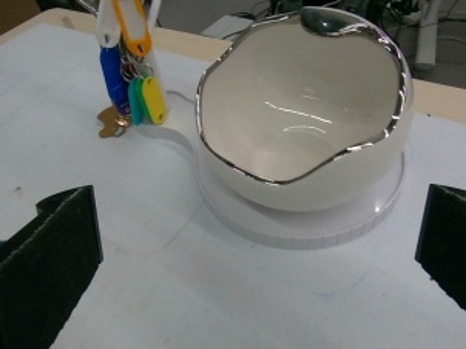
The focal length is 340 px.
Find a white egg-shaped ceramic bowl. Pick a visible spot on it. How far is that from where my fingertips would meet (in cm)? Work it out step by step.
Where the fingertips would meet: pixel (248, 204), depth ≈ 11.2 cm
White egg-shaped ceramic bowl: pixel (304, 91), depth ≈ 25.6 cm
Ahead = object depth − fingertip depth = 25.6 − 11.2 = 14.4 cm
Right of the fingertips ≈ 5.4 cm
Down from the fingertips ≈ -7.8 cm
Total distance = √(ahead² + right² + down²) = √(14.4² + 5.4² + (-7.8)²) = 17.2 cm
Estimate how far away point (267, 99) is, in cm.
26.3
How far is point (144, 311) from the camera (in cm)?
22.1
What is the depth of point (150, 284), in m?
0.232
